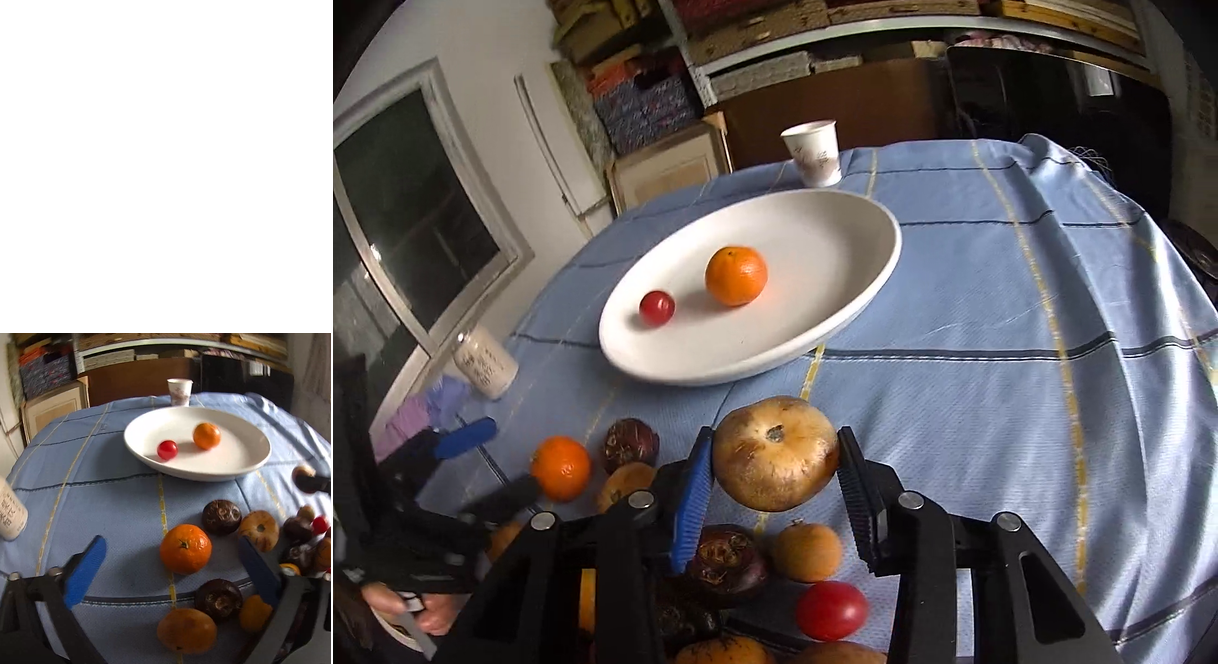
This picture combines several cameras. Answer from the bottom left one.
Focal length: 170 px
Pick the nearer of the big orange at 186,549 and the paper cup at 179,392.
big orange
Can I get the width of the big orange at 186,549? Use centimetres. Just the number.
4.5
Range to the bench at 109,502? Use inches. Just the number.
8.0
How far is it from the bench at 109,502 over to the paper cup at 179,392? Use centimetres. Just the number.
37.8
